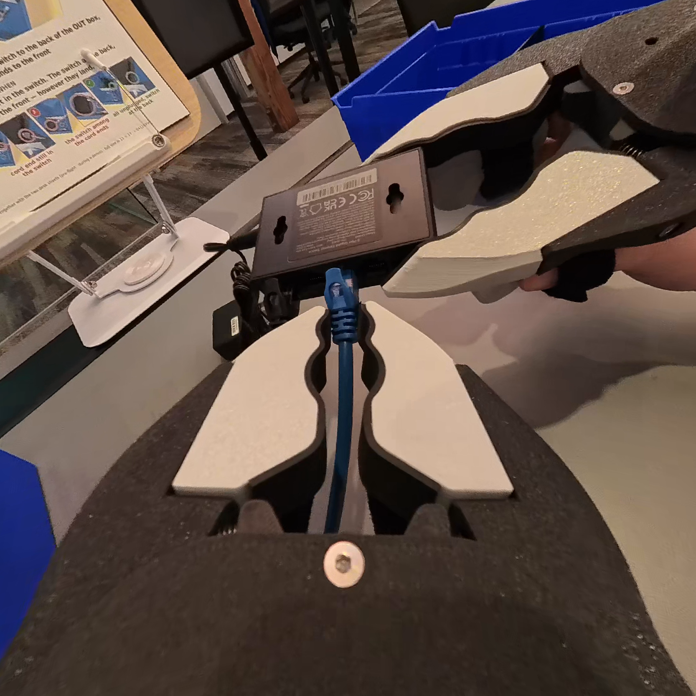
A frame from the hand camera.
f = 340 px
Query: Work out how far the point at 521,414 is from the camera's viewpoint. (in centimeters)
Result: 20.8
Query: Need depth of the point at 398,16 from the camera. (in centimeters)
Result: 391.4
Query: What is the depth value of the point at 183,433, in centimeters?
Result: 7.5
Query: Distance from camera to the point at 648,153: does it exceed 30 cm? Return a boolean.
Result: false
